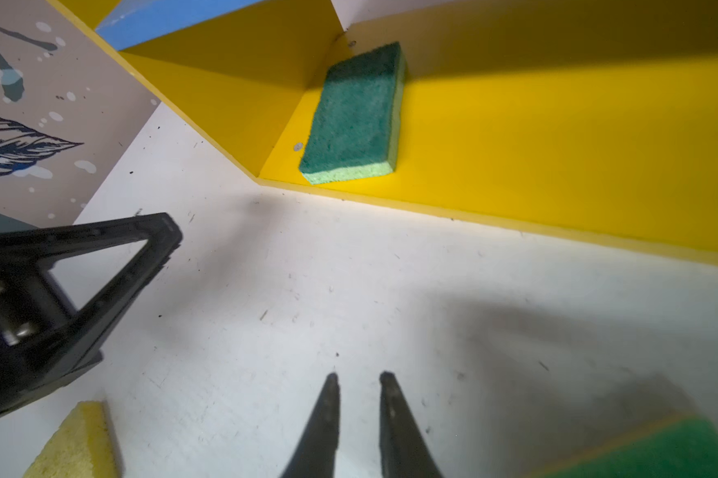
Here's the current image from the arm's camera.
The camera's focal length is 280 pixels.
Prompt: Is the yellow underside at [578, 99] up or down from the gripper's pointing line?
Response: Up

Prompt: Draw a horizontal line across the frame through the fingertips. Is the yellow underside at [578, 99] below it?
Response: No

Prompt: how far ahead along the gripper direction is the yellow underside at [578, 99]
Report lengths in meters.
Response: 0.114 meters

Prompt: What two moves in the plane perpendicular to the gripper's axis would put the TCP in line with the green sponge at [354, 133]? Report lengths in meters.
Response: Left by 0.005 meters, then up by 0.057 meters

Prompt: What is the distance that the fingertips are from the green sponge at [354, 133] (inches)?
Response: 6.1 inches

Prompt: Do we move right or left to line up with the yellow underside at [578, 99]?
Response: Right

